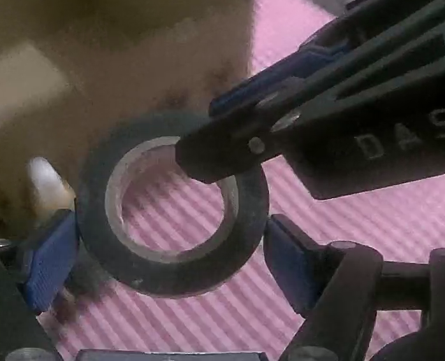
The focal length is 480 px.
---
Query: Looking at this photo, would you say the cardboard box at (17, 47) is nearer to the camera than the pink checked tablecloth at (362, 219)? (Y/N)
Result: N.
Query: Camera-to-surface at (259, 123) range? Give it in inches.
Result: 4.8 in.
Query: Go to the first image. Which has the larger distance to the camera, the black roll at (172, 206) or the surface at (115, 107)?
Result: The black roll at (172, 206).
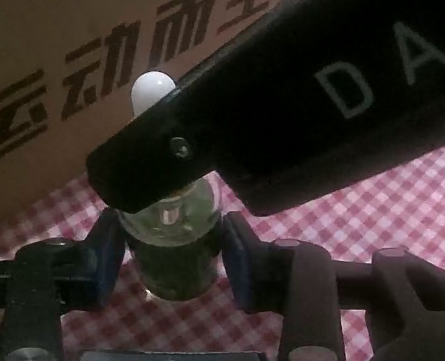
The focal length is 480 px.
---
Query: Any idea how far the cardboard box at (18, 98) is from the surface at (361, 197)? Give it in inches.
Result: 5.7 in.
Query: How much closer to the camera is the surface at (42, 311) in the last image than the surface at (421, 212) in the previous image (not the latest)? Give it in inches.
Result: 8.5 in.
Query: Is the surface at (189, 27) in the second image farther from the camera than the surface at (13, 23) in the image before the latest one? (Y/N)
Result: N.
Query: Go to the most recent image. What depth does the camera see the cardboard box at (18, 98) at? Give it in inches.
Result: 6.0 in.
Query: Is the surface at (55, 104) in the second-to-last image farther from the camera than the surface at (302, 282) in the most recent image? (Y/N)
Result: Y.
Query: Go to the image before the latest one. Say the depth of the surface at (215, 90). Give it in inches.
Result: 11.5 in.
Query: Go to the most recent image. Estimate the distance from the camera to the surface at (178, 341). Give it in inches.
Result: 6.6 in.
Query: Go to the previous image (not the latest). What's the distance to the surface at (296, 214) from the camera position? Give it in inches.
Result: 11.5 in.
